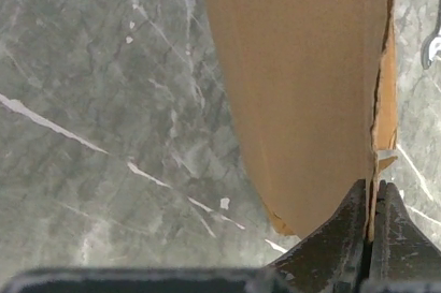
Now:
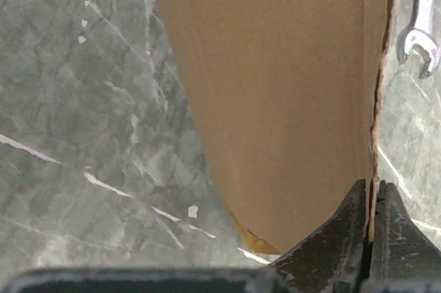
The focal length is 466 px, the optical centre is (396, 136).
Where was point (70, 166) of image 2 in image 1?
[115, 156]
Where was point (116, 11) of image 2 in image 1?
[160, 14]
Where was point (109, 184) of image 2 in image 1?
[149, 173]
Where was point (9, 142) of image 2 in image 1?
[62, 131]
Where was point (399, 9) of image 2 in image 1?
[423, 15]
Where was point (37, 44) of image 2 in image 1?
[89, 43]
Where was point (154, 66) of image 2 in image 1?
[193, 65]
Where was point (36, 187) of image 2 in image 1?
[84, 174]
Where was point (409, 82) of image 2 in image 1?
[432, 87]
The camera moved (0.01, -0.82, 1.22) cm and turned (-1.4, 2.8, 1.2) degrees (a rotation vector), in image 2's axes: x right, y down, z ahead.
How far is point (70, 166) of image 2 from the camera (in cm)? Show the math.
Match in image 1: (115, 156)
Lens distortion: too large to triangulate
Depth: about 25.8 cm
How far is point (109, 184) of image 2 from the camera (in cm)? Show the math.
Match in image 1: (149, 173)
Lens distortion: small
Corrected for the turn = (149, 173) rotated by (1.4, -2.8, -1.2) degrees = (120, 168)
Shift in y = 168 - 184 = -16 px
Pixels from centre = 168 - 136 = 32 px
Depth = (focal length * move down - pixels from centre * move ahead) / shift = (466 * (-0.82) - 32 * 1.22) / (-16) = (-382.12 - 39.04) / (-16) = -421.16 / (-16) = 26.3 cm
